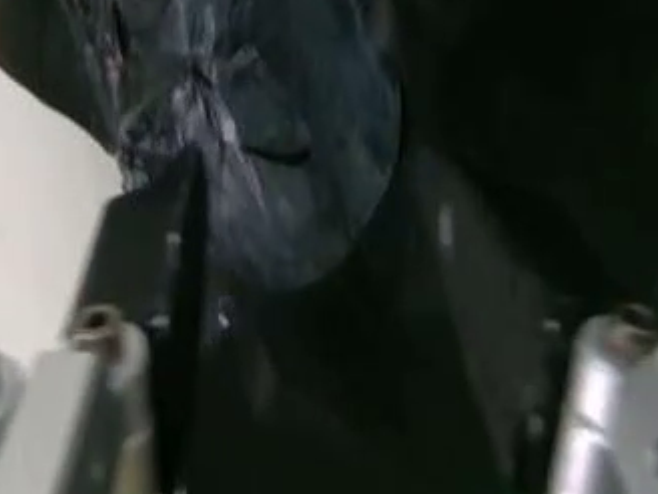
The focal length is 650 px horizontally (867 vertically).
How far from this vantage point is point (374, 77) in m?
0.11

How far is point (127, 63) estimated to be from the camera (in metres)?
0.11

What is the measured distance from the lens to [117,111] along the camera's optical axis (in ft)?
0.36

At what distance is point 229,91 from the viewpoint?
0.344 ft

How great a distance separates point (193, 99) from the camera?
0.346 feet

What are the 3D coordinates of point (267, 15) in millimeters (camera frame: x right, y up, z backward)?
(-10, 28, -105)

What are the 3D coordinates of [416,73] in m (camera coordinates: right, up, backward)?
(0.014, 0.022, -0.111)

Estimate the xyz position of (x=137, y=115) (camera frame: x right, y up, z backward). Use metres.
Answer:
(-0.033, 0.017, -0.109)

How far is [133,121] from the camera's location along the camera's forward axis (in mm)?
109

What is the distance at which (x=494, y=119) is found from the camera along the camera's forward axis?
11.4 centimetres

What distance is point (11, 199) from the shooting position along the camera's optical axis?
20.1 centimetres

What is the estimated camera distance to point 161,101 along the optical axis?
107 millimetres
